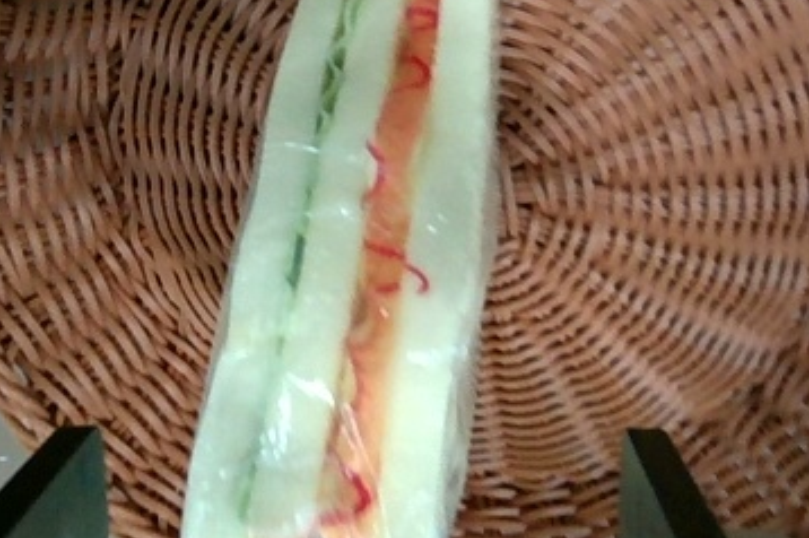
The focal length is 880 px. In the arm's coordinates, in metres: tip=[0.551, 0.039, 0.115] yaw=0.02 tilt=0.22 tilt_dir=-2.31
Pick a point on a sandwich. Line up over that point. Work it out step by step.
Sandwich: at (349, 294)
Spot straight below the gripper: (379, 414)
Offset right in the image: about -0.009 m
Offset up in the image: about 0.017 m
Image right, in the arm's axes = (cos(yaw), sin(yaw)) = (cos(0.02), sin(0.02)) = (1.000, 0.020)
Image up, in the arm's axes = (-sin(yaw), cos(yaw)) = (-0.020, 1.000)
Move = offset right * image right + offset up * image up = -0.009 * (1.000, 0.020) + 0.017 * (-0.020, 1.000) = (-0.009, 0.017) m
New position = tip + move = (0.551, 0.039) + (-0.009, 0.017) = (0.542, 0.056) m
Length of the move = sqrt((-0.009)^2 + 0.017^2) = 0.019 m
Already lined up (within 0.02 m)? 0.019 < 0.02, so yes
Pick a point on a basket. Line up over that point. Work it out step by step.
Basket: at (792, 57)
Spot straight below the gripper: (379, 414)
Offset right in the image: about 0.093 m
Offset up in the image: about 0.053 m
Image right, in the arm's axes = (cos(yaw), sin(yaw)) = (cos(0.02), sin(0.02)) = (1.000, 0.020)
Image up, in the arm's axes = (-sin(yaw), cos(yaw)) = (-0.020, 1.000)
Move = offset right * image right + offset up * image up = 0.093 * (1.000, 0.020) + 0.053 * (-0.020, 1.000) = (0.092, 0.055) m
New position = tip + move = (0.551, 0.039) + (0.092, 0.055) = (0.643, 0.094) m
Length of the move = sqrt(0.092^2 + 0.055^2) = 0.107 m
Already lined up (within 0.02 m)? 0.107 >= 0.02, so no
